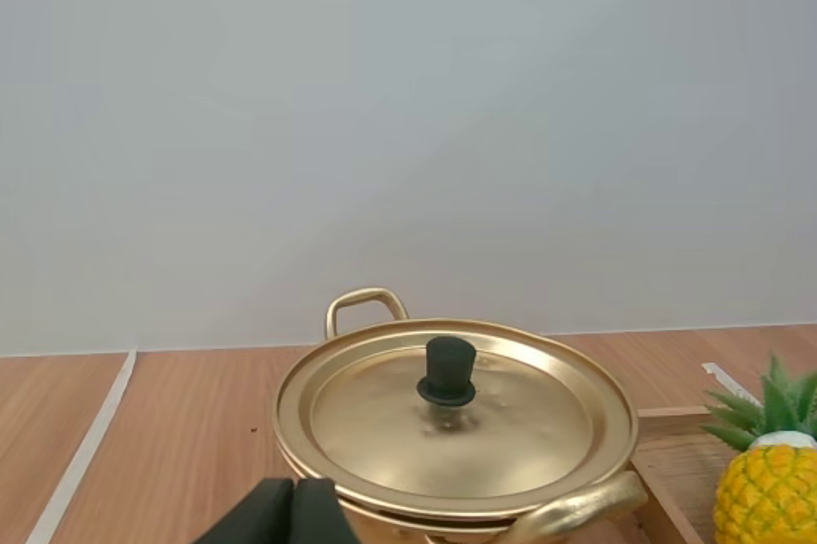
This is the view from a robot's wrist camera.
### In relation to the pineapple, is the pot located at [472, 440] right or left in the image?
Left.

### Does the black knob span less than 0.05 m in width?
Yes.

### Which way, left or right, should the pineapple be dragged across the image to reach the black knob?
Left.

